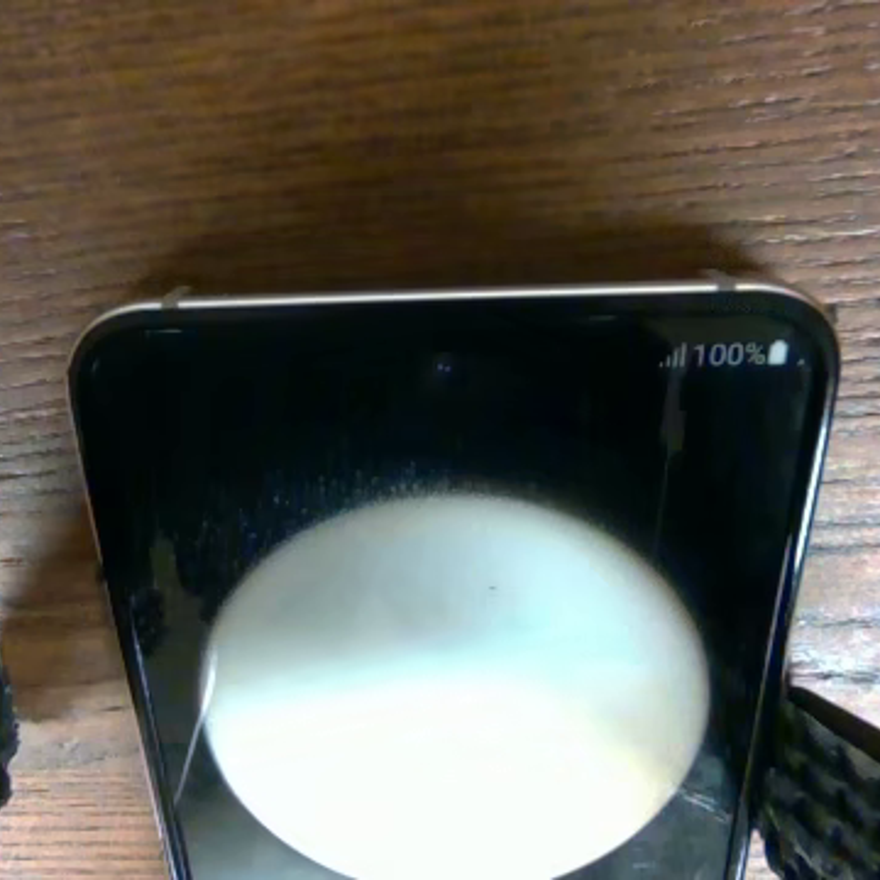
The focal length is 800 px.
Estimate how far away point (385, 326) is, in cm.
7.2
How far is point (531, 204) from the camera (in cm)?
7.5
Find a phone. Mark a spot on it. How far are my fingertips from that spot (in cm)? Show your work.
Where the fingertips would meet: at (386, 722), depth ≈ 9.5 cm
Phone: at (451, 492), depth ≈ 7.7 cm
Ahead = object depth − fingertip depth = 7.7 − 9.5 = -1.8 cm
Right of the fingertips ≈ 0.6 cm
Down from the fingertips ≈ -2.9 cm
Distance = √(ahead² + right² + down²) = √((-1.8)² + 0.6² + (-2.9)²) = 3.5 cm
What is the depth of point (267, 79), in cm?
7.1
